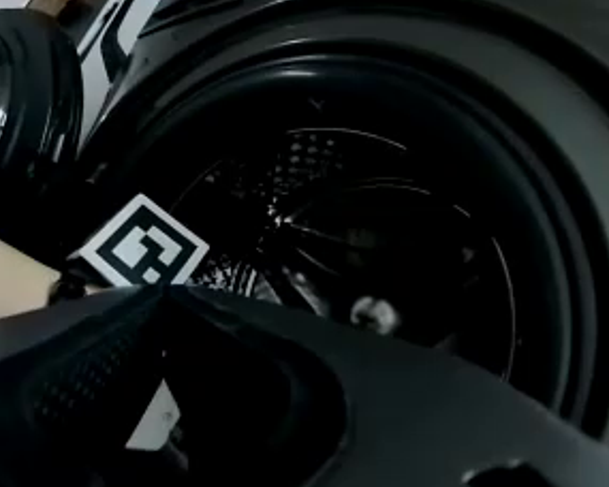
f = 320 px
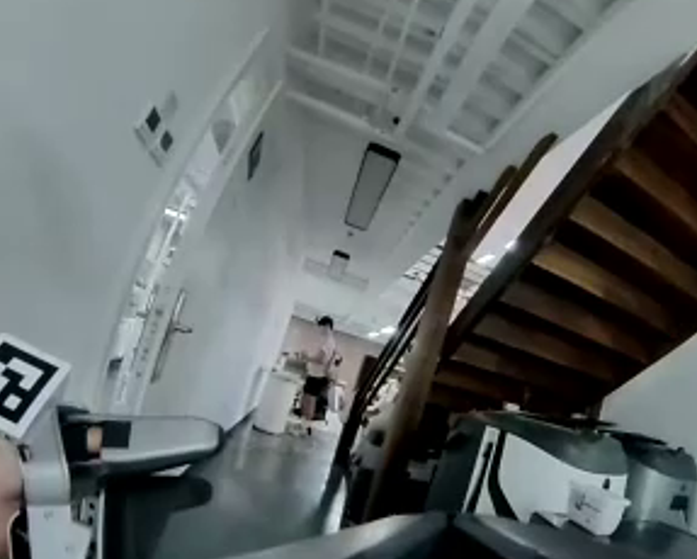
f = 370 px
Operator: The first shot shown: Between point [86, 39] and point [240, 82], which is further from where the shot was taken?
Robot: Point [86, 39] is farther.
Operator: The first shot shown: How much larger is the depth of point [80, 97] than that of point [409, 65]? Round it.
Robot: Roughly 4 in farther from the camera.
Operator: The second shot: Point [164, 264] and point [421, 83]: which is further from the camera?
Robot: Point [421, 83] is further away.
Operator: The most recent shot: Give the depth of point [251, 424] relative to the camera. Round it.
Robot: It's roughly 182 in from the lens.
